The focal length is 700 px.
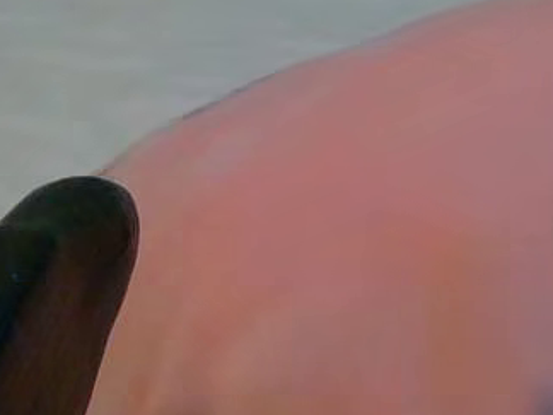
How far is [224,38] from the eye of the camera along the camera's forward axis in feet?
1.801

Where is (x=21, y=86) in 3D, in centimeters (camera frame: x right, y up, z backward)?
(-18.3, 8.7, -50.0)

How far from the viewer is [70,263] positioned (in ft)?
0.263

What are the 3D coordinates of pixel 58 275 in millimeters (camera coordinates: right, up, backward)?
(-23, -7, -77)

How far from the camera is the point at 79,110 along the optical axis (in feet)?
1.553

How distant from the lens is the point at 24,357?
68mm

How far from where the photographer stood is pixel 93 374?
0.093 m

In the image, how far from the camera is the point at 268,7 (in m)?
0.590

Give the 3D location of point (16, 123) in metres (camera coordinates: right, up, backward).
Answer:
(-0.173, 0.056, -0.464)

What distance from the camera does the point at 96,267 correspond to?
8.9 centimetres

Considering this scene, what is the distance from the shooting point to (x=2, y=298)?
0.069 metres

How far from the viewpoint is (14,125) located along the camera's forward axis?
46.2 cm
